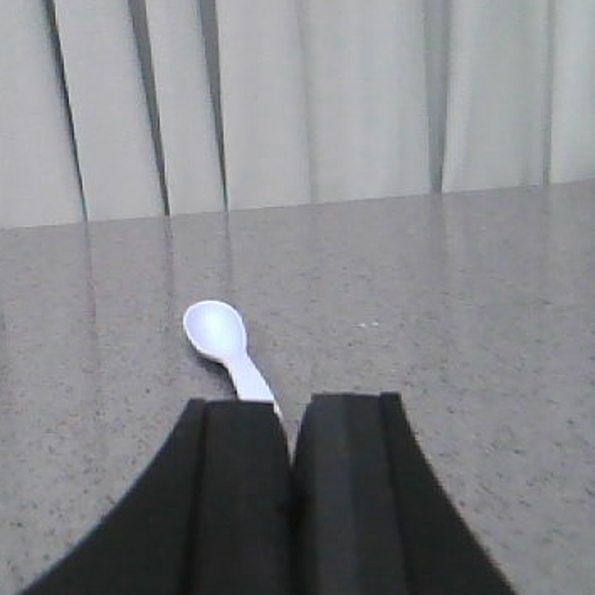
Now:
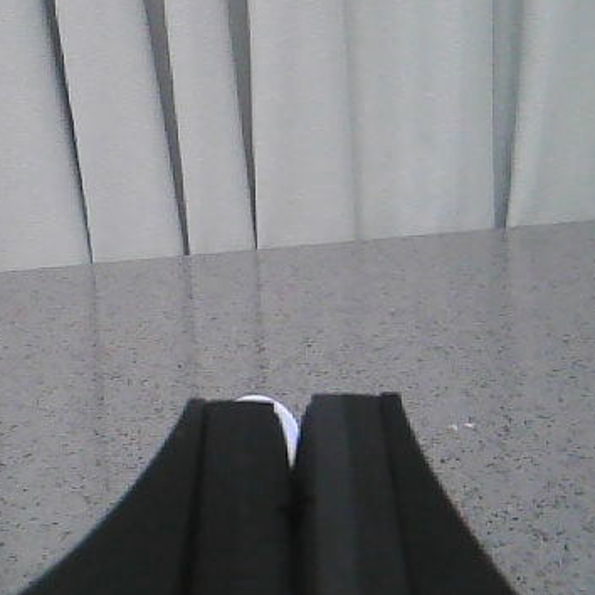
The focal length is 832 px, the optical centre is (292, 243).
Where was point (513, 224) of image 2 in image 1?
[447, 190]
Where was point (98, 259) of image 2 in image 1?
[92, 218]
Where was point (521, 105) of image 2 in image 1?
[452, 87]
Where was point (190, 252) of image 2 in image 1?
[170, 213]
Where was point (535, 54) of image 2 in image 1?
[462, 44]
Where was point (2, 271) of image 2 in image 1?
[10, 228]
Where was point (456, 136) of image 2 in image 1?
[396, 114]
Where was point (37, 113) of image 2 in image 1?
[39, 92]
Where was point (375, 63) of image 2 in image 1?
[327, 51]
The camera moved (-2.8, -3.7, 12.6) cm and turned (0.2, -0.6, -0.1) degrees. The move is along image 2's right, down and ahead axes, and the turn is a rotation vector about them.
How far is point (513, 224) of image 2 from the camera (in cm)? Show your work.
Same point in image 1: (447, 190)
Lens distortion: small
With the camera's turn undone = (447, 190) rotated by (-0.2, 0.6, 0.1) degrees = (456, 193)
Shift in x = 456 - 513 = -57 px
Pixels from centre = 456 - 292 = 164 px
Depth = (focal length · move right - pixels from centre · move ahead) / shift = (832 · (-2.8) - 164 · 12.6) / (-57) = (-2329.6 - 2066.4) / (-57) = -4396 / (-57) = 77.1 cm
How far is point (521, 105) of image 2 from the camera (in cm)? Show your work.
Same point in image 1: (452, 87)
Lens distortion: small
With the camera's turn undone = (452, 87) rotated by (-0.2, 0.6, 0.1) degrees = (461, 90)
Shift in x = 461 - 521 = -60 px
Pixels from centre = 461 - 292 = 169 px
Depth = (focal length · move right - pixels from centre · move ahead) / shift = (832 · (-2.8) - 169 · 12.6) / (-60) = (-2329.6 - 2129.4) / (-60) = -4459 / (-60) = 74.3 cm
